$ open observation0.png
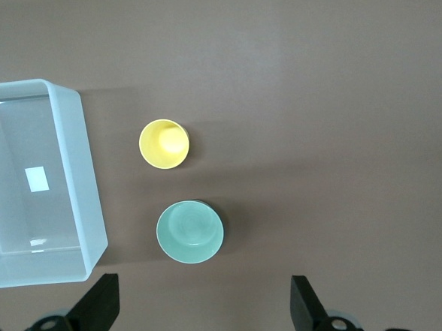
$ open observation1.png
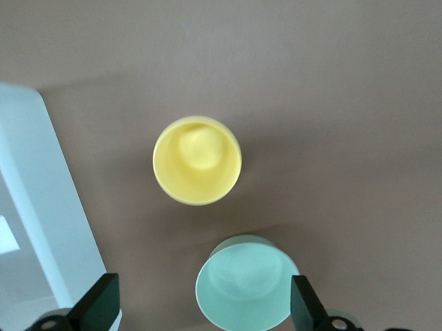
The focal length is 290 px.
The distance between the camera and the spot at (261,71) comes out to 32 centimetres.
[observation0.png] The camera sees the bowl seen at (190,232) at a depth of 56 centimetres.
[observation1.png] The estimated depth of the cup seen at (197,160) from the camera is 34 centimetres.
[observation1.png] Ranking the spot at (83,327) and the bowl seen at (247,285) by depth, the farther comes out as the bowl seen at (247,285).
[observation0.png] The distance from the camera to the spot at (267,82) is 51 centimetres.
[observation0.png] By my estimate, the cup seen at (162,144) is 53 centimetres from the camera.
